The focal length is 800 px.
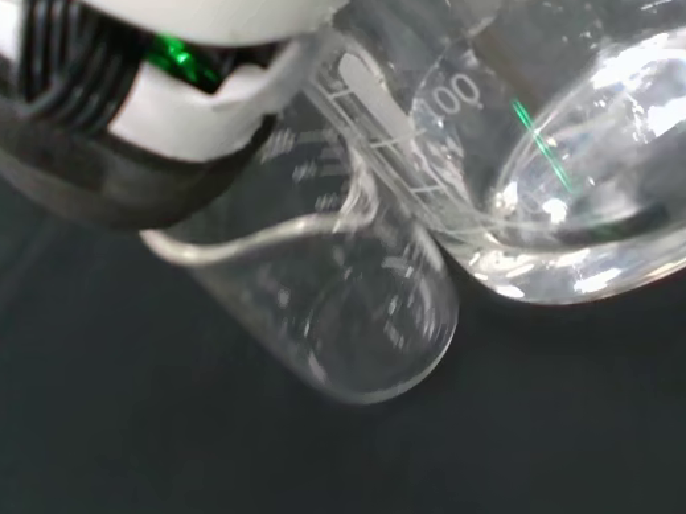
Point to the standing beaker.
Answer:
[333, 300]

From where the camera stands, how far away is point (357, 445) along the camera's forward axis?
0.270 meters

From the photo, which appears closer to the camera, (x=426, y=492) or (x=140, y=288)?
(x=426, y=492)

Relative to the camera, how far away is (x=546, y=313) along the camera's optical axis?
0.880 ft

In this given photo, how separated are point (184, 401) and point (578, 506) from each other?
153mm

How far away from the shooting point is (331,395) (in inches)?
11.25

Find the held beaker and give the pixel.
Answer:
[599, 167]

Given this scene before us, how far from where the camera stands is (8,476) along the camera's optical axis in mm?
328

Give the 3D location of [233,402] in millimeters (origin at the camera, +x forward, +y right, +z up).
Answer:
(302, -41, -54)

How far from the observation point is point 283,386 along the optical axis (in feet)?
0.972

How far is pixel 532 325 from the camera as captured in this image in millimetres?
268

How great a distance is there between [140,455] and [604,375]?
17.1cm

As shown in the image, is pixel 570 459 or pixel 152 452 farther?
pixel 152 452

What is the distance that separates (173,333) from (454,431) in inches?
5.19

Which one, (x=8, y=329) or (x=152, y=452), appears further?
(x=8, y=329)

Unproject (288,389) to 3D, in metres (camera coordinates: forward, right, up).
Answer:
(0.295, -0.020, -0.048)

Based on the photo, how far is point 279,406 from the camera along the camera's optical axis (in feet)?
0.959

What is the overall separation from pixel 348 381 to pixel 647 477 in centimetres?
10.4

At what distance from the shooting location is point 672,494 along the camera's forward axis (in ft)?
0.727
